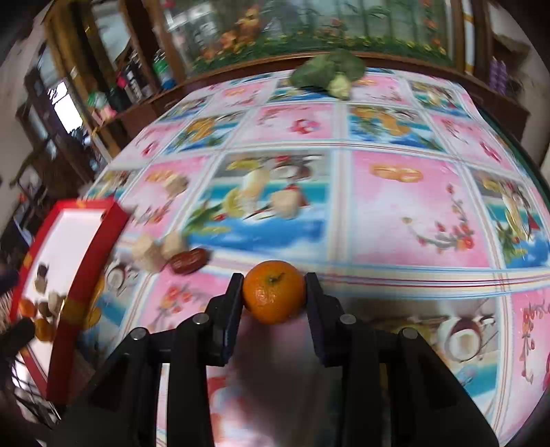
> What's the depth of pixel (112, 343) in this frame?
It's roughly 4.7 inches from the lens.
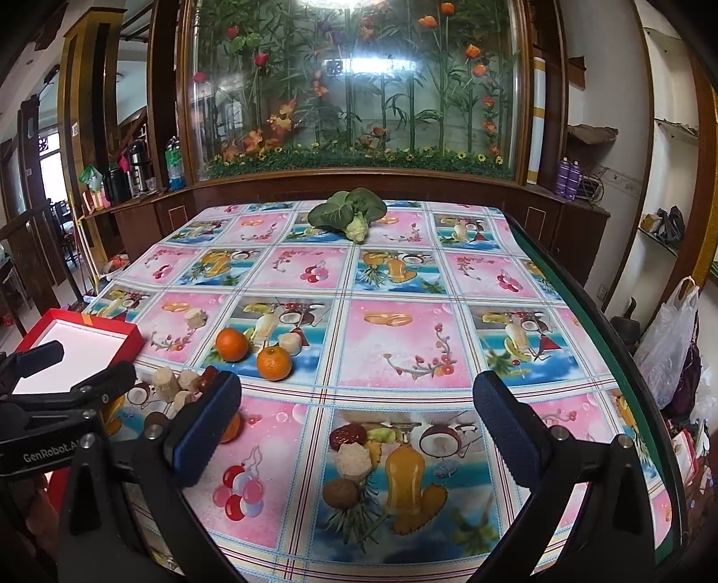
> What's the depth of pixel (473, 414) in this frame?
It's roughly 8.0 inches from the lens.
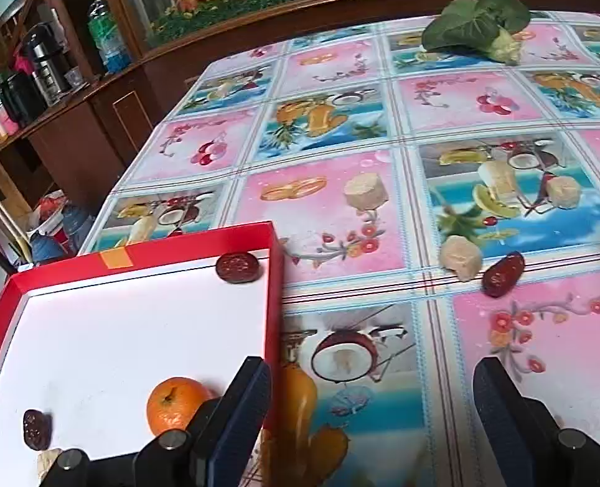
> What's the depth of pixel (596, 248) in this frame?
It's roughly 7.0 inches from the lens.
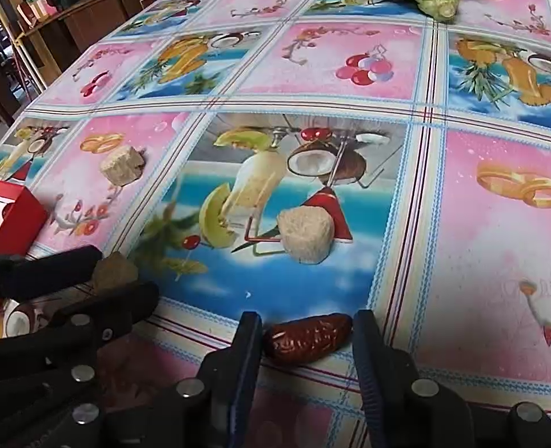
> What's the depth of pixel (66, 202) in this frame?
It's roughly 8.7 inches from the lens.
